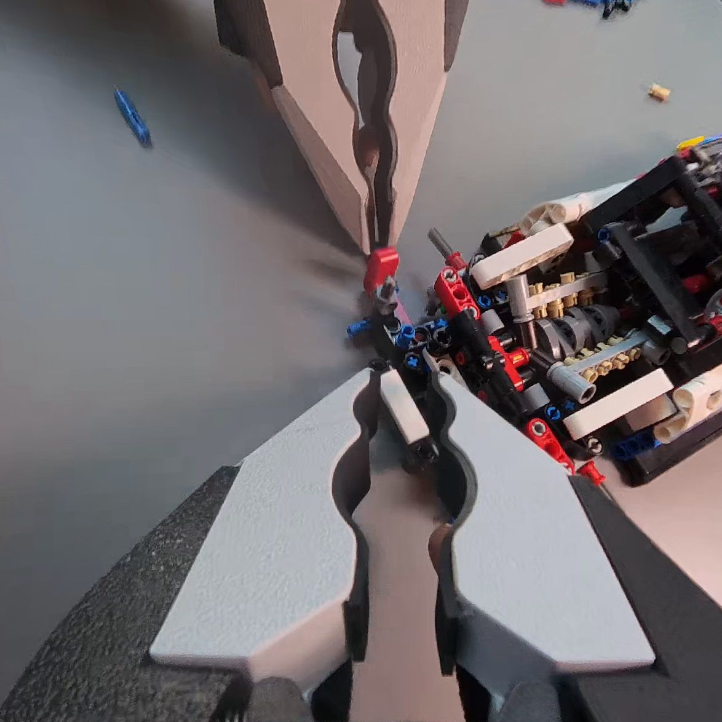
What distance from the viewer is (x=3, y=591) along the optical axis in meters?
0.140

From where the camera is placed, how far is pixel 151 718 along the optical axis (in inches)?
2.16

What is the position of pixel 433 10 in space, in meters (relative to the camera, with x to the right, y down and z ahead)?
(0.026, -0.115, 0.182)

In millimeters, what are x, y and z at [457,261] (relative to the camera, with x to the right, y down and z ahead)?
(40, -37, 200)

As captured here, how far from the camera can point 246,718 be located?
5.8 cm

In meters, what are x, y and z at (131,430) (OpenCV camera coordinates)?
(-0.073, 0.025, 0.167)

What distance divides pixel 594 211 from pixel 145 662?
0.191 meters

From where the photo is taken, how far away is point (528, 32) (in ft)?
1.043

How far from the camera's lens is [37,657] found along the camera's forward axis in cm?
12.7

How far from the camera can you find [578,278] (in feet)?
0.611

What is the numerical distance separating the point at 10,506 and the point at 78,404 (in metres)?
0.035

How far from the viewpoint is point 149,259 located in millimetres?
198

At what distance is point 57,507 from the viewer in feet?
0.500

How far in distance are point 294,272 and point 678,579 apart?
171 millimetres

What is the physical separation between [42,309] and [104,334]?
2.1 centimetres

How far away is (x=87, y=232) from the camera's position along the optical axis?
0.198 meters
